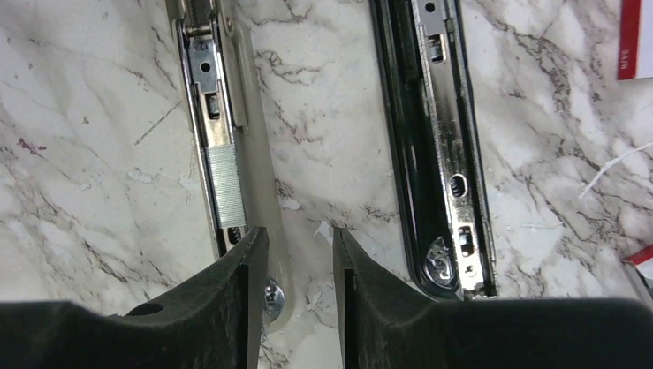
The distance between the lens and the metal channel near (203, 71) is sixteen centimetres.
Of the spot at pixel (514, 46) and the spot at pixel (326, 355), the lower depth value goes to the spot at pixel (514, 46).
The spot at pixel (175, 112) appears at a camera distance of eighteen centimetres.
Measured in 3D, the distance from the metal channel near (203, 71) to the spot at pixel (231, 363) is twelve centimetres.
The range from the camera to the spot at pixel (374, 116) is eighteen centimetres.
